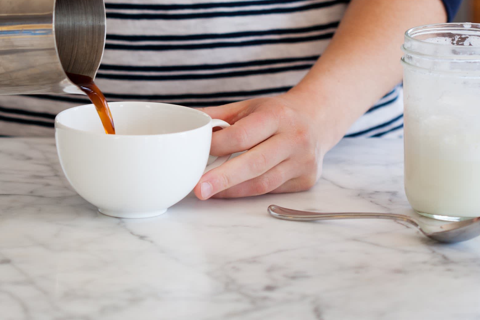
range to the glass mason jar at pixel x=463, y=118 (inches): 37
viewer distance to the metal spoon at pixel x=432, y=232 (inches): 37
